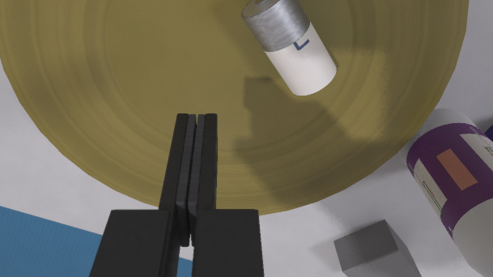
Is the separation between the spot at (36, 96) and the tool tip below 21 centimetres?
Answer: yes
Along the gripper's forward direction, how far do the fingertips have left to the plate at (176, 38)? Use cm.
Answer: 7.2 centimetres
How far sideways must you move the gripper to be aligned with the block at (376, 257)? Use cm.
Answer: right: 11.8 centimetres
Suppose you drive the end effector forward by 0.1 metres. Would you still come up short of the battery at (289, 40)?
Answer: no
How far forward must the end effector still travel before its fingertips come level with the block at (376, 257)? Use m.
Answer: 0.047 metres
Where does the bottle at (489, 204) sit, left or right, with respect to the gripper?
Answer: right
